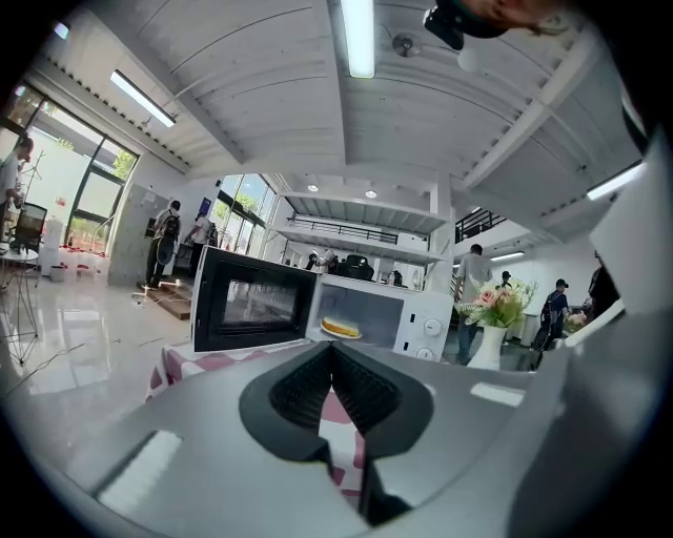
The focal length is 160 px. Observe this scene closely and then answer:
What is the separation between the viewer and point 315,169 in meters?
2.28

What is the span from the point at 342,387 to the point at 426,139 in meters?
2.45

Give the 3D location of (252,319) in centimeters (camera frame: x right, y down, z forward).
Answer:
(-21.4, 14.4, 38.0)

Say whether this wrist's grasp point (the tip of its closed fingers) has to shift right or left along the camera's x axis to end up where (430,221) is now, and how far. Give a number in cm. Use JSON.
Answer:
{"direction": "right", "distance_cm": 105.7}

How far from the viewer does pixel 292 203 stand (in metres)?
1.88

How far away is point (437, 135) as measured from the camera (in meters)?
1.37

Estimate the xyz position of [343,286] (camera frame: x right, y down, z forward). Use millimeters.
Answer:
(30, 67, 506)

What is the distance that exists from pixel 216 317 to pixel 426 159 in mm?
2718

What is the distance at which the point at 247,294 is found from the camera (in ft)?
1.20

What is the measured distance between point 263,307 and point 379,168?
246.7 cm

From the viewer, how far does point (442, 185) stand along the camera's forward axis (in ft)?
6.17

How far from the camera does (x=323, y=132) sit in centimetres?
178.2

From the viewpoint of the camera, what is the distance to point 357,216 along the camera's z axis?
1.96m

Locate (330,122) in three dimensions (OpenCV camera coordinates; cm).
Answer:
(-4.2, -180.2, 158.8)

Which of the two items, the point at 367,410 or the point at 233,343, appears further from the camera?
the point at 233,343

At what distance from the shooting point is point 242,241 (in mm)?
5269

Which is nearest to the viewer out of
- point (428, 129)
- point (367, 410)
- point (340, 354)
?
point (367, 410)

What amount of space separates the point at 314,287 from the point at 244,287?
0.24 metres

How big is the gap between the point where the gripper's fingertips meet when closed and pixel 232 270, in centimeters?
32.2

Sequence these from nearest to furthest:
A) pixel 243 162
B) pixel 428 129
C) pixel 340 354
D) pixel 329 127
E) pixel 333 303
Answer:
1. pixel 340 354
2. pixel 333 303
3. pixel 428 129
4. pixel 329 127
5. pixel 243 162

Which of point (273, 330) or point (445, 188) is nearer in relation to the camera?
point (273, 330)

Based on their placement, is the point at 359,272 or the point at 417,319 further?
the point at 359,272

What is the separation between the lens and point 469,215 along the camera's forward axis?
161.63 inches

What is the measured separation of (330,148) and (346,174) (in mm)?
470

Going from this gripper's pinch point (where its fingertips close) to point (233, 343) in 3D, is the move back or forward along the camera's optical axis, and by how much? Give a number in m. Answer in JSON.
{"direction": "forward", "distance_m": 0.221}

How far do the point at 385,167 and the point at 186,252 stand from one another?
4797 millimetres

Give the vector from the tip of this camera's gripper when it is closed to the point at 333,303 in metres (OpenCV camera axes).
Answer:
(-0.009, 0.119, 0.608)
